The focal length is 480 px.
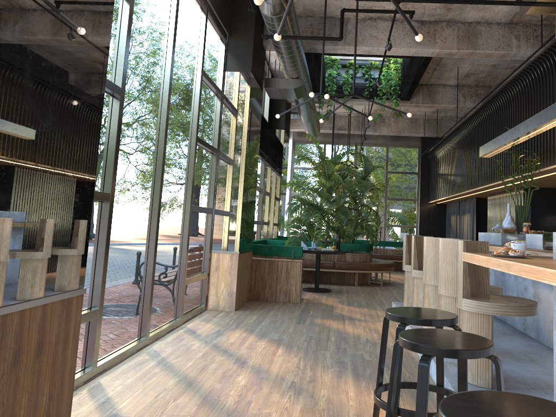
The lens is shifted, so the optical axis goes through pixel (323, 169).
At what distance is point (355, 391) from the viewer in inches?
137

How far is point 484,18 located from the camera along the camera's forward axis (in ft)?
24.1

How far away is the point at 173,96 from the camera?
500cm

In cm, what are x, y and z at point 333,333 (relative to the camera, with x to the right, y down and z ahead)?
(10, 182, 536)

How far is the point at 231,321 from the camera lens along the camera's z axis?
225 inches

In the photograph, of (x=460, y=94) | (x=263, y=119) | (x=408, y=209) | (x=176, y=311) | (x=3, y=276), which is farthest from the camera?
(x=408, y=209)

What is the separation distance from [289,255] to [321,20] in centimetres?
372

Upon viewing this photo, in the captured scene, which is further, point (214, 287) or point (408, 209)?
point (408, 209)

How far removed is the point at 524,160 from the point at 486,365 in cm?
446

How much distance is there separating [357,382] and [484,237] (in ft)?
12.2

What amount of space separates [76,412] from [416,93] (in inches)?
362

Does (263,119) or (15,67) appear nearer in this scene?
(15,67)

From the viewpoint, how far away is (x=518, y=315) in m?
3.20

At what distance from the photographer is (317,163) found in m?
11.0

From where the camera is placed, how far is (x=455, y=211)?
12988 millimetres

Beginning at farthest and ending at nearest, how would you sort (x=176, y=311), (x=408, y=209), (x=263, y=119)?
(x=408, y=209) → (x=263, y=119) → (x=176, y=311)

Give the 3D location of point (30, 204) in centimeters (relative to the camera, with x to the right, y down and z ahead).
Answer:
(-128, 15, 211)

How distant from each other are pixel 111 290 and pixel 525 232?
175 inches

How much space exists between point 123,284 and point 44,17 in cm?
254

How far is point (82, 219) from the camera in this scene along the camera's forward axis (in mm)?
2533

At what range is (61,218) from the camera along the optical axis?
2347 millimetres

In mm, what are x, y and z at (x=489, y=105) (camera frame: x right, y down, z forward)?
(2945, -1155, 8584)

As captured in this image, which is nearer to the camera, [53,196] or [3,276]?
[3,276]
